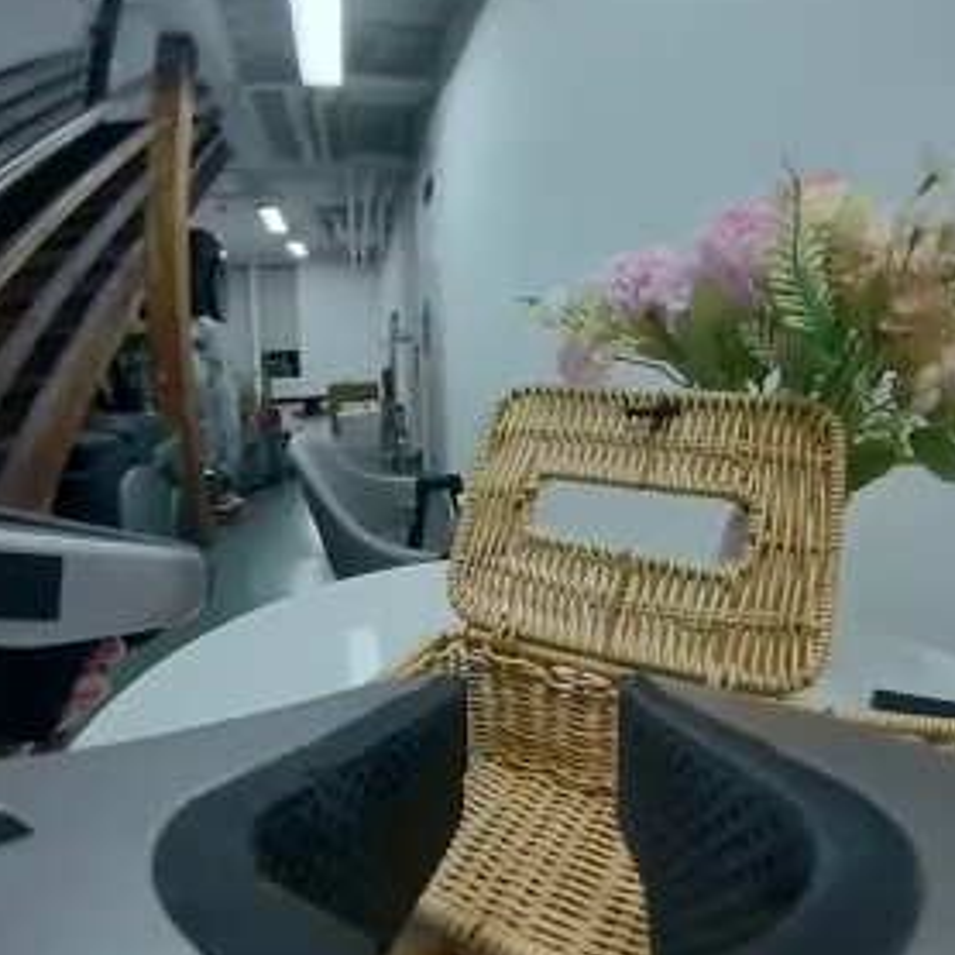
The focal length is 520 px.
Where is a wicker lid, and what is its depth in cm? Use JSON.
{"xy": [754, 620], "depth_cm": 20.1}
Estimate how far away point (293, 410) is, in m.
3.652
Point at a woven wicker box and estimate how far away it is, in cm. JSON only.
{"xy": [565, 626], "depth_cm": 23.0}
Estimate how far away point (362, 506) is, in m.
1.113
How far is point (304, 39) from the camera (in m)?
1.940
